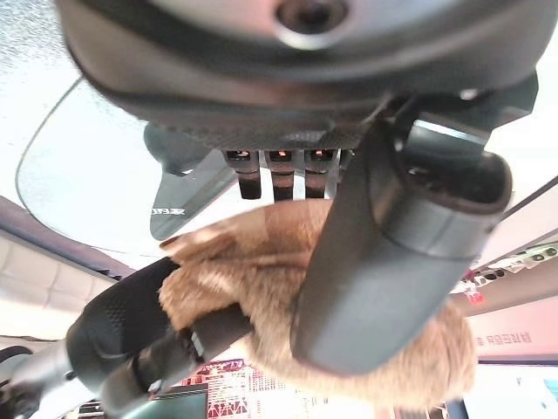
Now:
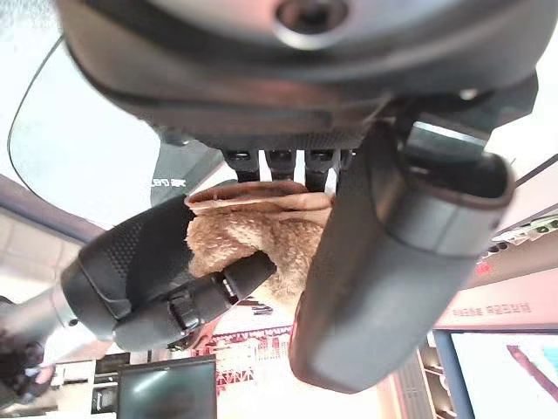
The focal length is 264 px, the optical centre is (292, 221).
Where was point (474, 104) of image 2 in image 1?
on the gripper
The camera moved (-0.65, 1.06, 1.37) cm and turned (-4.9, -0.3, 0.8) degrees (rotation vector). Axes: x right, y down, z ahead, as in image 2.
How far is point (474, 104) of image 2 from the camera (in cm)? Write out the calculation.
Same point in image 1: it moves with the camera, so can't triangulate
Depth by eye ≈ 5.5 cm
